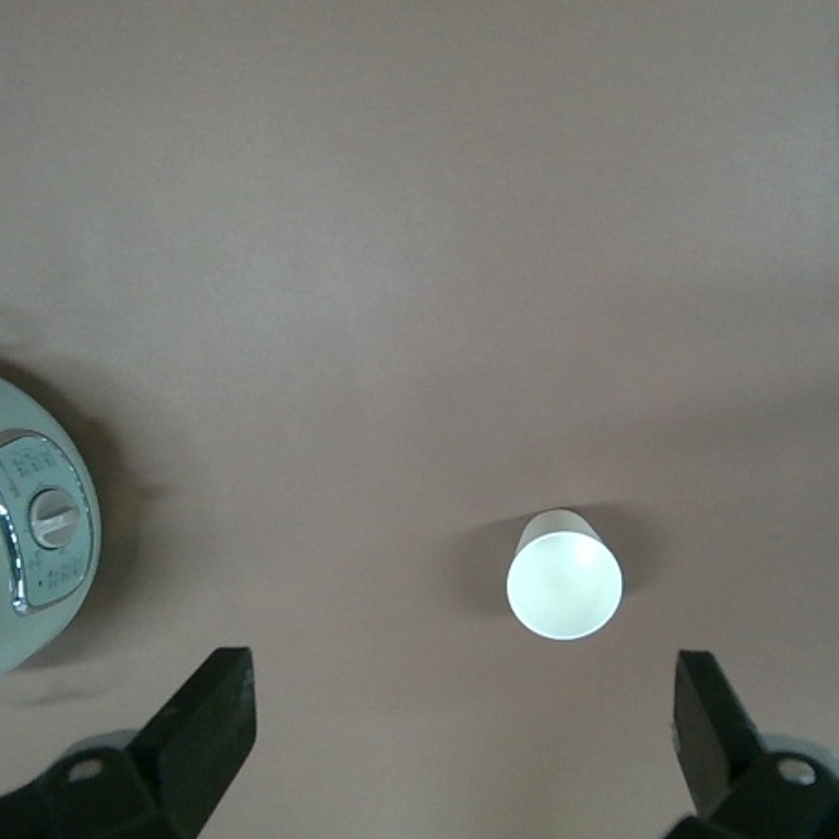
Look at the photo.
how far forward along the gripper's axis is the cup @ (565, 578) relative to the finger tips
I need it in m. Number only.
0.301
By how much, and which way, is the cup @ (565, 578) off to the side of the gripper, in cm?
4.6 right
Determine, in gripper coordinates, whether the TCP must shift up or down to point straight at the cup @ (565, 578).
down
